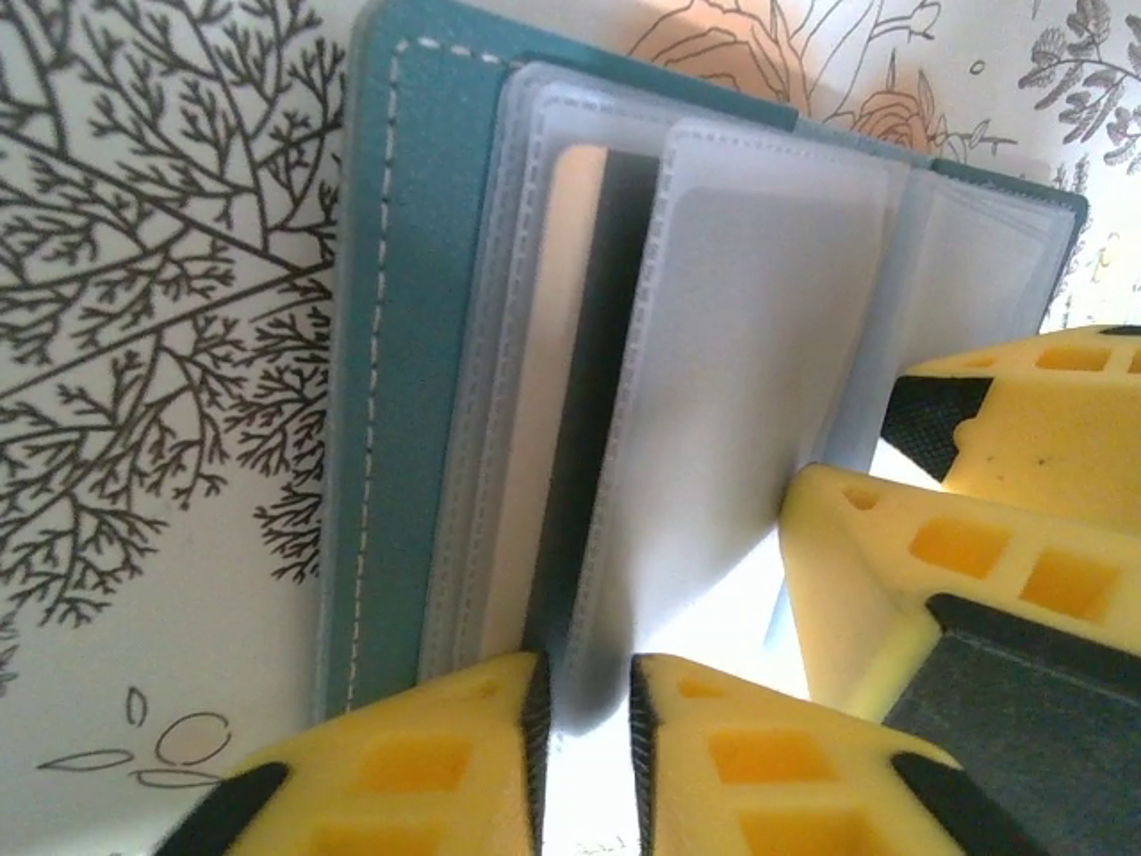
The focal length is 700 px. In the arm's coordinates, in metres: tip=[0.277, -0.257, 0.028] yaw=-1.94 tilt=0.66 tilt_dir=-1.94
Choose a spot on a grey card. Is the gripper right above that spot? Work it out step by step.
Grey card: at (585, 446)
Going straight down, the gripper lands at: (589, 683)
Gap right in the image ≈ 0.001 m
Gap up in the image ≈ 0.036 m
Image right, in the arm's axes = (cos(yaw), sin(yaw)) = (cos(-1.94), sin(-1.94)) = (-0.361, -0.933)
Image up, in the arm's axes = (-sin(yaw), cos(yaw)) = (0.933, -0.361)
Move = gap right × image right + gap up × image up = 0.001 × (-0.361, -0.933) + 0.036 × (0.933, -0.361) = (0.033, -0.014) m
New position = tip + move = (0.277, -0.257) + (0.033, -0.014) = (0.310, -0.271) m
Length of the move = √(0.033² + (-0.014)²) = 0.036 m
Lined up (within 0.02 m)? 0.036 ≥ 0.02, so no
